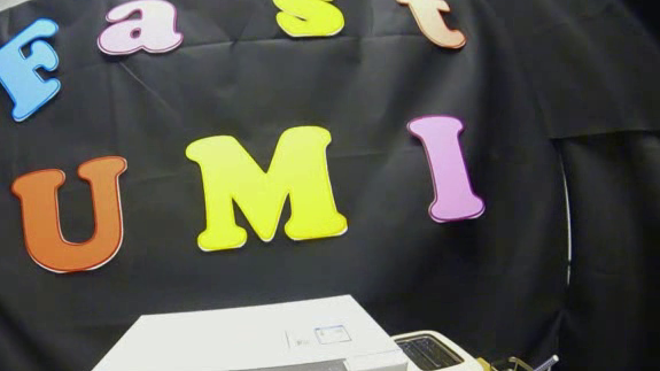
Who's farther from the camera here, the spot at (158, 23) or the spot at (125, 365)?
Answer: the spot at (158, 23)
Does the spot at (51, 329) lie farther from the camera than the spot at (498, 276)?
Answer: nope
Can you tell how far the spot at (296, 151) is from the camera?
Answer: 0.859 m
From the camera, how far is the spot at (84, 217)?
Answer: 0.689 m
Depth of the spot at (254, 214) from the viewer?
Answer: 0.805 m
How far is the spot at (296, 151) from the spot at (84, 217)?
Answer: 0.524 m
